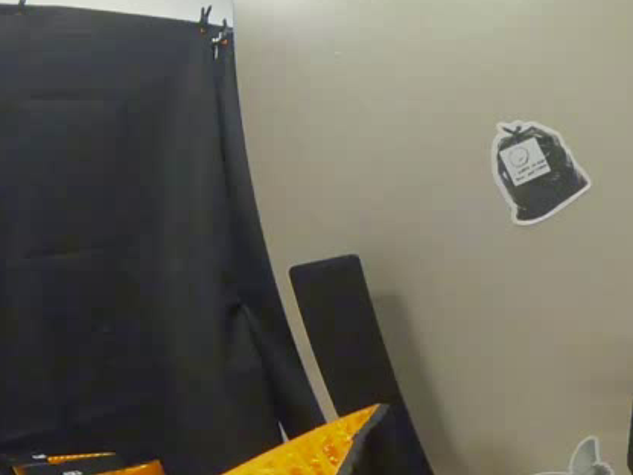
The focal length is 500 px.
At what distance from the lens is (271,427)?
764 millimetres

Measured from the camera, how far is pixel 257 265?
0.778 meters

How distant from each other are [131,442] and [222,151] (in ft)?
2.122

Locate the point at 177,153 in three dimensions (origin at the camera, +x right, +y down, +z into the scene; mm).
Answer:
(-263, -163, 859)

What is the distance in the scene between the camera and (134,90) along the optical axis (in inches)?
36.23

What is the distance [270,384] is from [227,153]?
0.428 m

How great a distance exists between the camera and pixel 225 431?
792 mm

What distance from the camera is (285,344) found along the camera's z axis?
2.471ft

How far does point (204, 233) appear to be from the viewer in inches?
32.40

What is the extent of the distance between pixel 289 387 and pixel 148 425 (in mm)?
338

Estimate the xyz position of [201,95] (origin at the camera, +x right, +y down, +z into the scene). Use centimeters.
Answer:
(-22.7, -28.0, 85.2)

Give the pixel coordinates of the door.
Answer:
(582,229)

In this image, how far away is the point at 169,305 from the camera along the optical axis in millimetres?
840

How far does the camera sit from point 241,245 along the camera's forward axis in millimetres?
792

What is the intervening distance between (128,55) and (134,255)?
1.528 ft
